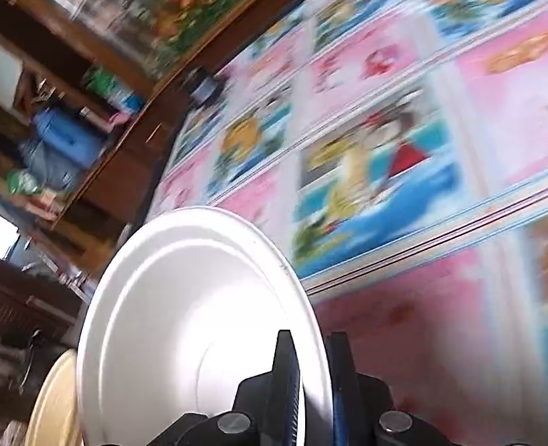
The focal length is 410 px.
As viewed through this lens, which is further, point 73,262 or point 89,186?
point 73,262

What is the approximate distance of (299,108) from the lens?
1.296 ft

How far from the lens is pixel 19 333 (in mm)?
3498

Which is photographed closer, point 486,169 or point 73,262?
point 486,169

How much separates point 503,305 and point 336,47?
35.2 cm

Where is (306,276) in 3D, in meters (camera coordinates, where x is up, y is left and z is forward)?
(-0.034, -0.020, 0.256)

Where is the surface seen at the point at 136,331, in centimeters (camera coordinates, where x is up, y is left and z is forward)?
(-4.7, 6.1, 17.1)

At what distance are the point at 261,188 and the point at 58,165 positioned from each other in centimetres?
177.8

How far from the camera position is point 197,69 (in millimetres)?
632

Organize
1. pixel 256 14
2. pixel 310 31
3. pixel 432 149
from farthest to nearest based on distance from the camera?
pixel 256 14, pixel 310 31, pixel 432 149

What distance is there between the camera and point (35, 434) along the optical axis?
29.6cm

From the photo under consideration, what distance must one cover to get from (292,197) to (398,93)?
0.371 ft

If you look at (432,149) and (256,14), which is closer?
(432,149)

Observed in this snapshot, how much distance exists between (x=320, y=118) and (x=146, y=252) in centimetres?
23.2

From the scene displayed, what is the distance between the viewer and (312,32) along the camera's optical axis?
1.650 feet

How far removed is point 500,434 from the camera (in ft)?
0.395

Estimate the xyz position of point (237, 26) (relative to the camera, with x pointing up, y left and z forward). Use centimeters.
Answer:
(67.7, 13.6, 130.8)

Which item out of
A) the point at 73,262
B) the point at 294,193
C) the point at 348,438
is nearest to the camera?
the point at 348,438

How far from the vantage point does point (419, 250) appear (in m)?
0.200

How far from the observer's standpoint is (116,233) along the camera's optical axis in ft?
7.517

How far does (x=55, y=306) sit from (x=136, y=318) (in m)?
3.769

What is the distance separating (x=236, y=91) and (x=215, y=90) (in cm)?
7.4

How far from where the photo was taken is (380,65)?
328 mm
